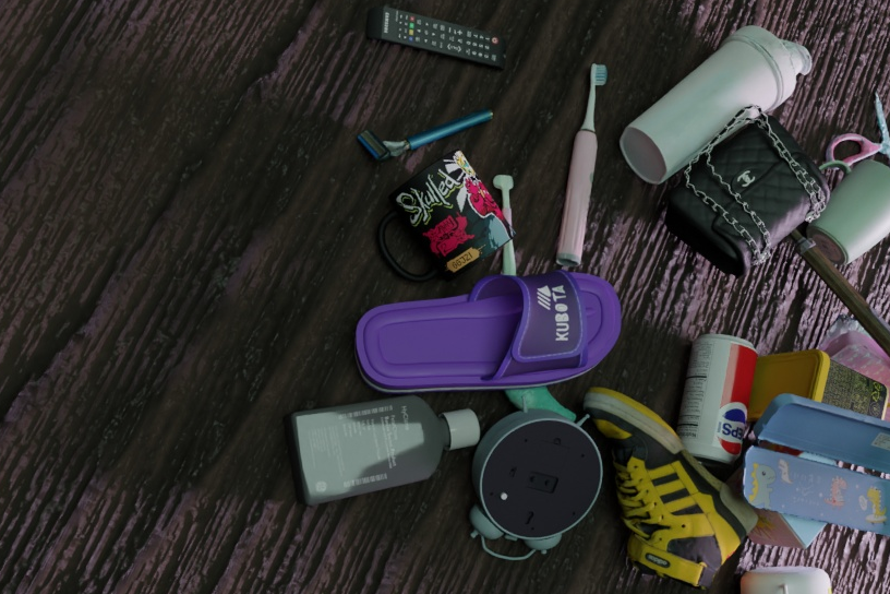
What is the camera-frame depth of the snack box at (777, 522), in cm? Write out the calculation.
Opposite edges: (751, 538), (833, 462)
Actual size across the line of sight ~ 12.1 cm
Size in pixels = sqrt((833 - 751)**2 + (538 - 462)**2) = 112 px
Focal length ~ 1000 px
Depth = focal length * actual size / size in pixels = 1000 * 12.1 / 112 = 108.0 cm
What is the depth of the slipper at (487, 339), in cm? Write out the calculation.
Opposite edges: (354, 344), (621, 322)
Actual size across the line of sight ~ 25.2 cm
Size in pixels = sqrt((621 - 354)**2 + (344 - 322)**2) = 268 px
Depth = focal length * actual size / size in pixels = 1000 * 25.2 / 268 = 94.0 cm
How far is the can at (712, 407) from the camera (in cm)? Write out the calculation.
Opposite edges: (729, 335), (705, 460)
Actual size across the line of sight ~ 13.5 cm
Size in pixels = sqrt((729 - 705)**2 + (460 - 335)**2) = 127 px
Depth = focal length * actual size / size in pixels = 1000 * 13.5 / 127 = 106.3 cm
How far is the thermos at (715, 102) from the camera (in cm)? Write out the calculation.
Opposite edges: (636, 175), (789, 40)
Actual size across the line of sight ~ 22.2 cm
Size in pixels = sqrt((789 - 636)**2 + (175 - 40)**2) = 204 px
Depth = focal length * actual size / size in pixels = 1000 * 22.2 / 204 = 108.8 cm
